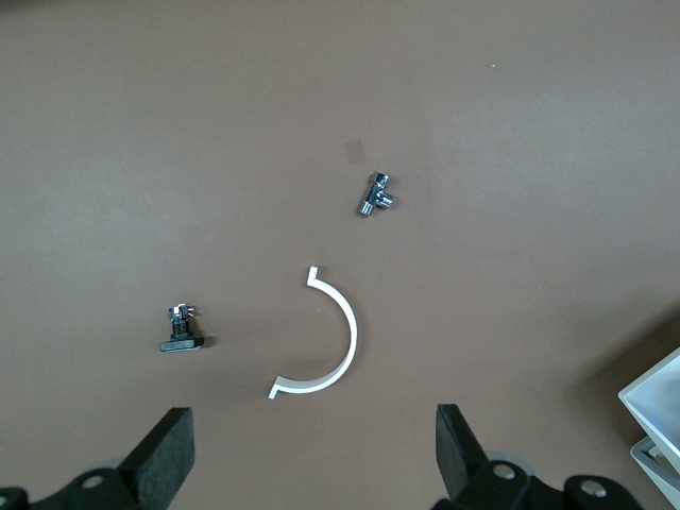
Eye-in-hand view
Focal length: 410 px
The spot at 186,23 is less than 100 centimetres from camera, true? Yes
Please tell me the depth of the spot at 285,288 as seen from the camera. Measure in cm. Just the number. 57.5
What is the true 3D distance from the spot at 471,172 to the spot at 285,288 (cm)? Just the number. 29.8
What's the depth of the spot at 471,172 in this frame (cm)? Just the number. 55.2
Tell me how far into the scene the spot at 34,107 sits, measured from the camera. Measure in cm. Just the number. 57.1
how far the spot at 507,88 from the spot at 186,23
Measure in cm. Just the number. 44.0
